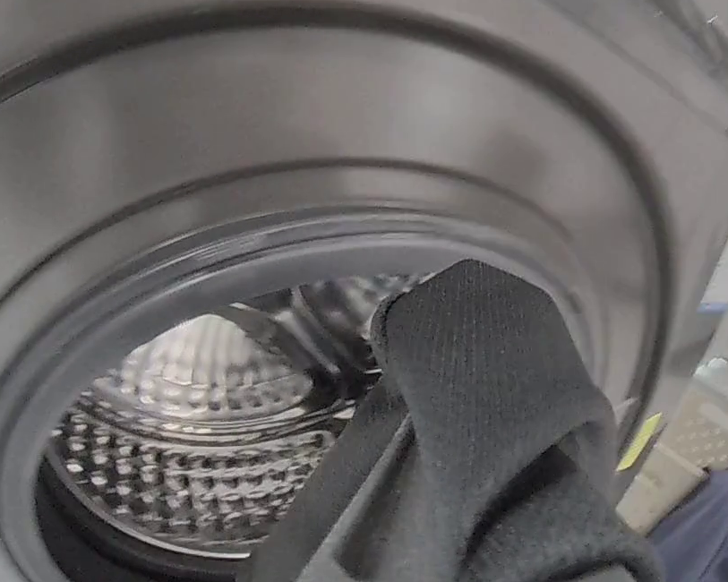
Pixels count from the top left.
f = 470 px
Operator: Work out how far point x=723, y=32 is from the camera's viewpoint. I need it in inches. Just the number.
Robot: 6.2
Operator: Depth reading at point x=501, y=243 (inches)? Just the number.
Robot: 7.3
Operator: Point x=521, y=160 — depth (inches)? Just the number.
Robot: 6.8
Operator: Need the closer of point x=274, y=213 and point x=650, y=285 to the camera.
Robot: point x=274, y=213
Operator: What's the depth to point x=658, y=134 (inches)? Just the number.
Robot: 7.2
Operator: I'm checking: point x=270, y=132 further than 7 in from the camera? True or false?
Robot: false
